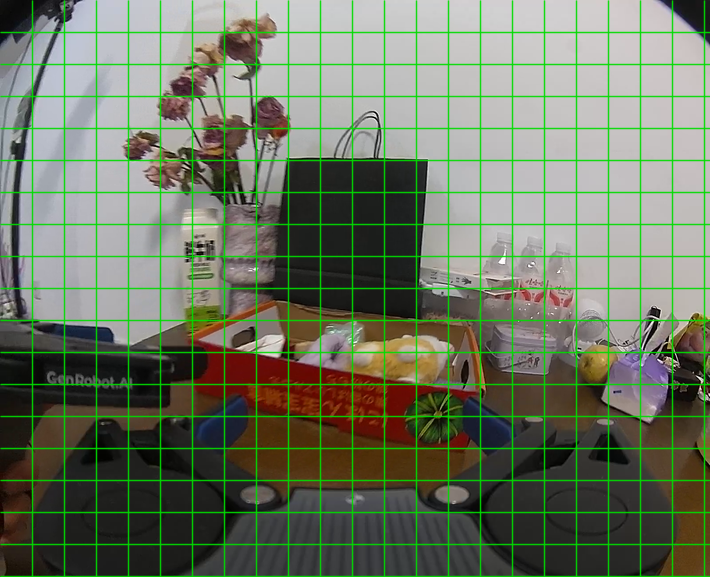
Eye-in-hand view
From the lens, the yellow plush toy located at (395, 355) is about 0.335 metres away.
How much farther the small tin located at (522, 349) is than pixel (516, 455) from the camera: 0.424 metres.
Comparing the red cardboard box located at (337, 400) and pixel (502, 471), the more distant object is the red cardboard box located at (337, 400).
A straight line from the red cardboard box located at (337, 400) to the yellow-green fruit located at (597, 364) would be 0.421 metres long.
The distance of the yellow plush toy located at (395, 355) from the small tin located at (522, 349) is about 0.280 metres.
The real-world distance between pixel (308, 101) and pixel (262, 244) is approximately 0.340 metres.
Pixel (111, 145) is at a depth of 0.721 metres.
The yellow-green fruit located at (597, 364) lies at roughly 0.426 metres from the camera.
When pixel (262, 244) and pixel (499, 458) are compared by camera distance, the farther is pixel (262, 244).
